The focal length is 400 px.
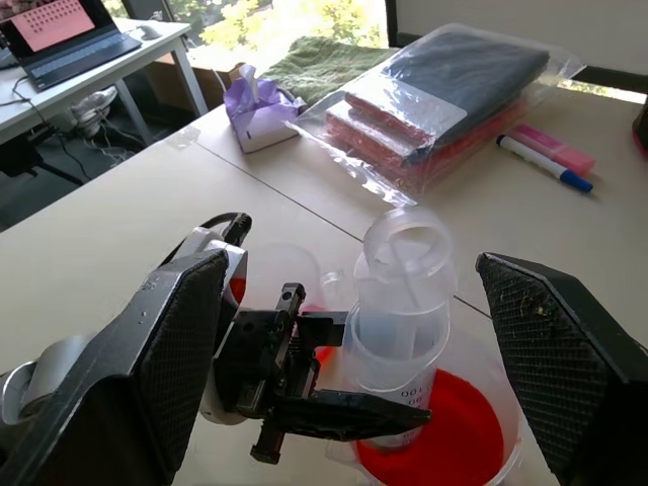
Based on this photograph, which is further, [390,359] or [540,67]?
[540,67]

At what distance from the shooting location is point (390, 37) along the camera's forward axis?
1003 mm

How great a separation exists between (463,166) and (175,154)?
0.44m

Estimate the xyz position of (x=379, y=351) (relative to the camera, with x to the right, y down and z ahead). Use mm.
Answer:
(29, 50, 187)

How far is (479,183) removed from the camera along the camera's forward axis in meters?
0.46

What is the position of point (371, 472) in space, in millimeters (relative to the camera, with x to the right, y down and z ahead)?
(31, 133, 233)

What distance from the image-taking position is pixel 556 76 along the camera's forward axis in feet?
1.67

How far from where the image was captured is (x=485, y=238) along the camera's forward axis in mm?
402

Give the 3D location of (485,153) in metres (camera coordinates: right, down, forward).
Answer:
(0.207, -0.113, 0.493)

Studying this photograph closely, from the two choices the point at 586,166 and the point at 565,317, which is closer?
the point at 565,317

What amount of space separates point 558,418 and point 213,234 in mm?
161

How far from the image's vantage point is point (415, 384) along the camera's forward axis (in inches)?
7.49

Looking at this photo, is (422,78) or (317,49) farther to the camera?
(317,49)

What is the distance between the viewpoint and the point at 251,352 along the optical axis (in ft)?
0.63

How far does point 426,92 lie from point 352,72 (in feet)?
0.77

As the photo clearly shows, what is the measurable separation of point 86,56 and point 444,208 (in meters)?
1.35

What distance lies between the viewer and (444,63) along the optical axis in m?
0.53

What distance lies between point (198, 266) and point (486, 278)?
0.228ft

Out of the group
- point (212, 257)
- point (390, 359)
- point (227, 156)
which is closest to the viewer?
point (212, 257)

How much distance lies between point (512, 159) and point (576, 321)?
465 millimetres

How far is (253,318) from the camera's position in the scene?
20.7cm

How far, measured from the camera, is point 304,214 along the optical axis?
0.48m

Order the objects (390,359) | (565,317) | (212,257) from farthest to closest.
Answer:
1. (390,359)
2. (212,257)
3. (565,317)
